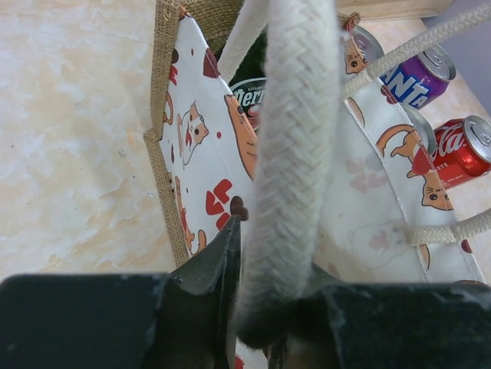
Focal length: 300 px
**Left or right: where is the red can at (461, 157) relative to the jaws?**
Right.

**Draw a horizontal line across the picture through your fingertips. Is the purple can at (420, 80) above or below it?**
Above.

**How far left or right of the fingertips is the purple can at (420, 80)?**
17.5 cm right.

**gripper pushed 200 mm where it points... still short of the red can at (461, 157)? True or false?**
False.

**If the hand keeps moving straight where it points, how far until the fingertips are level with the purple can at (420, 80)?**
Approximately 20.3 cm.

